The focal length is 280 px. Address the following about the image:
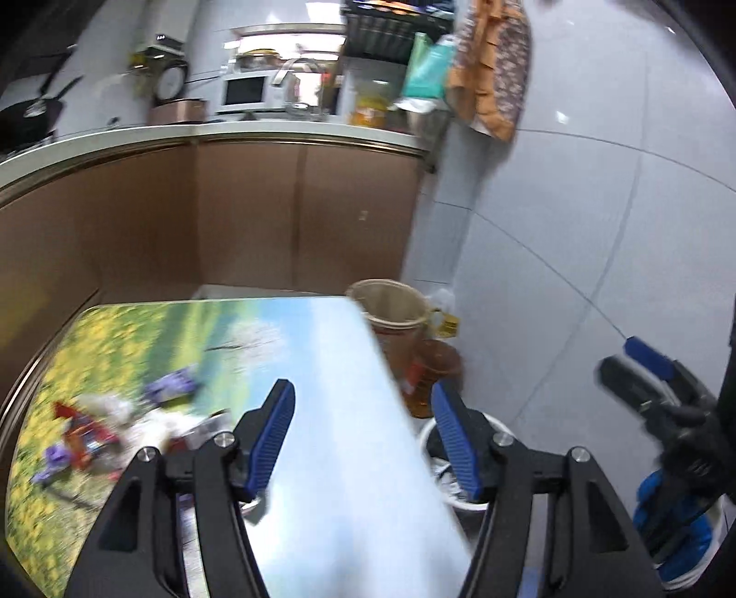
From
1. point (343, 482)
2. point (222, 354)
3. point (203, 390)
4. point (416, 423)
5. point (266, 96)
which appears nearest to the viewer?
point (343, 482)

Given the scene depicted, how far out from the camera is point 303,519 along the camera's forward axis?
0.690 ft

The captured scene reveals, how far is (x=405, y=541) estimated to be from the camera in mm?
201

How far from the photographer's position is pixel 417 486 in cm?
25.5

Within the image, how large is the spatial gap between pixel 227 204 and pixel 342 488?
1087 millimetres

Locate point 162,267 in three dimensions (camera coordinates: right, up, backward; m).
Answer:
(-0.714, 0.149, -0.803)

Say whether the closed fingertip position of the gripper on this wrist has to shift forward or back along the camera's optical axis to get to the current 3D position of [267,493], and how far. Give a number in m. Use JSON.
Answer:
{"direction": "forward", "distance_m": 0.095}

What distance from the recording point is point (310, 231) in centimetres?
108.0

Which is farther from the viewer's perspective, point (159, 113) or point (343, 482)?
point (159, 113)

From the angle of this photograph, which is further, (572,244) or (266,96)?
(266,96)

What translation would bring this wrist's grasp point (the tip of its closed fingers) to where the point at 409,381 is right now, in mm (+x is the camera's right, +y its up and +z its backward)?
(139, -186, -710)

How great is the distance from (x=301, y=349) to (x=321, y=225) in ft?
2.537

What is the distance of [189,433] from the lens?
0.214 metres

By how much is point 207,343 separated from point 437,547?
0.404 m

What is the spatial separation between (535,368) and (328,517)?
0.521 m

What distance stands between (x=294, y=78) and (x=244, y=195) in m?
0.795

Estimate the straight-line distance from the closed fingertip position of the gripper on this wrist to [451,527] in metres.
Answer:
0.224

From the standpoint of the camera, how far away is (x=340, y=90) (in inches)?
46.66

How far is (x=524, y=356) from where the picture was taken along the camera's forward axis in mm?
575

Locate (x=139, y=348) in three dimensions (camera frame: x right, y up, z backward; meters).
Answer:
(-0.352, -0.062, -0.336)

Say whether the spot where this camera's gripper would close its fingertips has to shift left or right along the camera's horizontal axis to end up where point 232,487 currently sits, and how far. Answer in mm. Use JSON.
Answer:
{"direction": "left", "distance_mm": 34}

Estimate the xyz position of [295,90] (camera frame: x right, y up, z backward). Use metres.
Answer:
(-0.374, 1.178, -1.151)

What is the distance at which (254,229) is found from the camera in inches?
41.44

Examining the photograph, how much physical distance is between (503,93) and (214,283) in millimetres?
1340

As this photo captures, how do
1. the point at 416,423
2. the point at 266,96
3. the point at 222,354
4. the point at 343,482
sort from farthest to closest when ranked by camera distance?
the point at 266,96 → the point at 416,423 → the point at 222,354 → the point at 343,482

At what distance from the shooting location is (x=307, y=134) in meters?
0.862

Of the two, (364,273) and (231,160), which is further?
(364,273)
